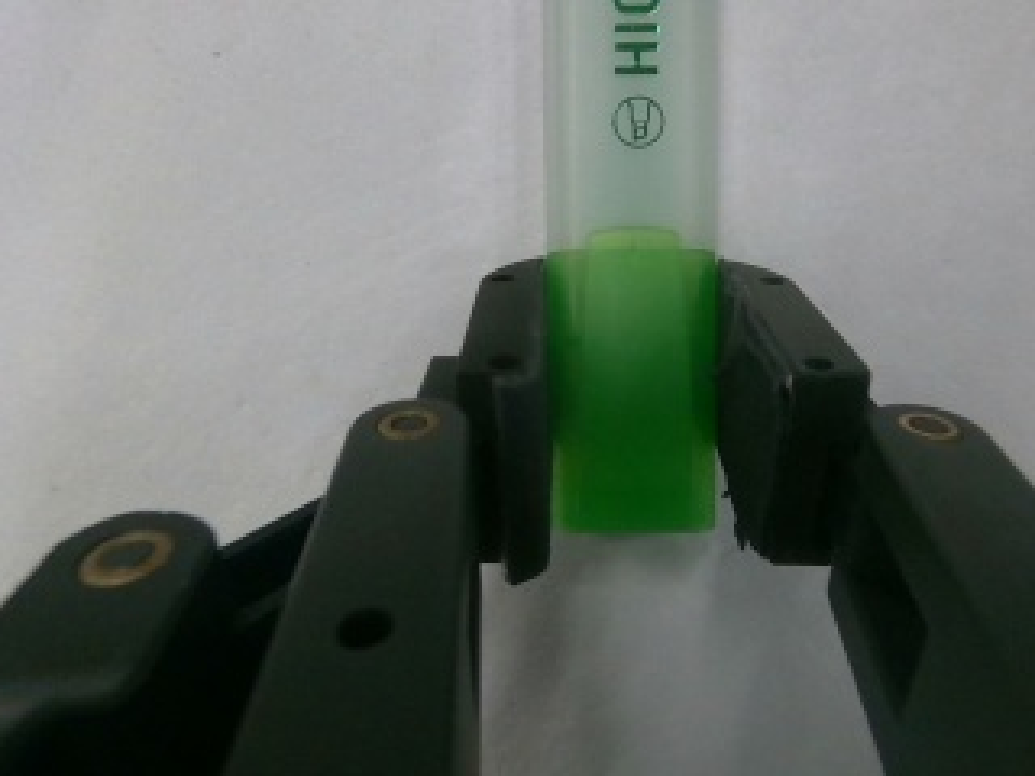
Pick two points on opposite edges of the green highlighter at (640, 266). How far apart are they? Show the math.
Physical size ~ 2.2 cm
Edge pixels: (548, 266), (713, 266)
Apparent size = 713 - 548 = 165 px
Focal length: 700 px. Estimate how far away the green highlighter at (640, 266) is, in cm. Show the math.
Depth = focal length * physical size / apparent size = 700 * 2.2 / 165 = 9.3 cm
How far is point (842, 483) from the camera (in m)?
0.082
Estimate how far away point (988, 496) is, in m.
0.068
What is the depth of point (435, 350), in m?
0.112
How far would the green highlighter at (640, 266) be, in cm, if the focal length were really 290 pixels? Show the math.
Depth = focal length * physical size / apparent size = 290 * 2.2 / 165 = 3.9 cm
